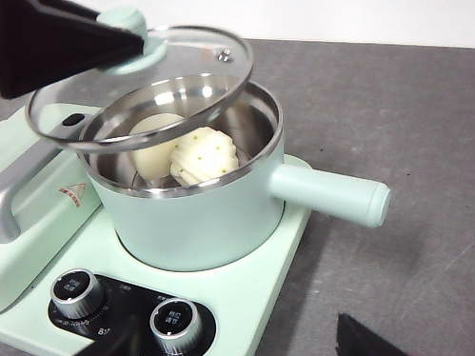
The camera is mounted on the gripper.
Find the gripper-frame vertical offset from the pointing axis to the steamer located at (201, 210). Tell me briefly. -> Move 2.4 cm down.
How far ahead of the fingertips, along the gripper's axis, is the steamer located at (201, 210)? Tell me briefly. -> 17.4 cm from the fingertips.
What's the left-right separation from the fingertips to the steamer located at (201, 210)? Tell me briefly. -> 2.4 cm left, approximately.
